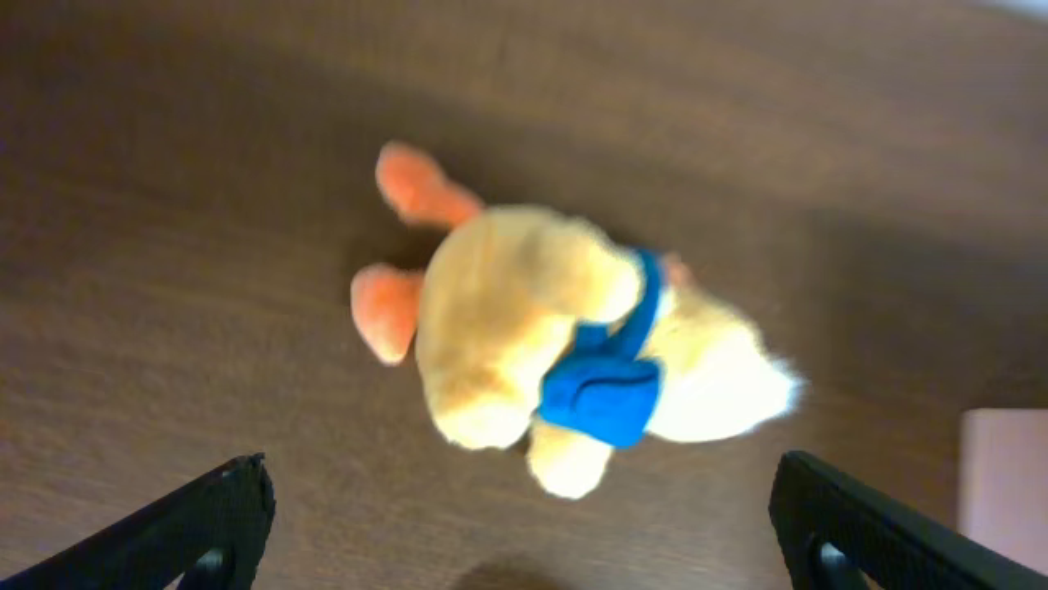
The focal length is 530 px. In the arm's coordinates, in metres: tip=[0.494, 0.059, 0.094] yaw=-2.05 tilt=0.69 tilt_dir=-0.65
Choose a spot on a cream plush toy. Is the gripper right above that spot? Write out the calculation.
Cream plush toy: pixel (529, 284)
Spot straight below the gripper: (483, 450)
Offset right in the image: about 0.007 m
Offset up in the image: about 0.047 m
Image right, in the arm's axes = (cos(yaw), sin(yaw)) = (cos(-2.05), sin(-2.05)) = (-0.461, -0.887)
Image up, in the arm's axes = (-sin(yaw), cos(yaw)) = (0.887, -0.461)
Move = offset right * image right + offset up * image up = 0.007 * (-0.461, -0.887) + 0.047 * (0.887, -0.461) = (0.038, -0.028) m
Target = tip + move = (0.494, 0.059) + (0.038, -0.028) = (0.532, 0.031) m
Distance to move = sqrt(0.038^2 + (-0.028)^2) = 0.047 m
Lined up (within 0.02 m)? 0.047 >= 0.02, so no
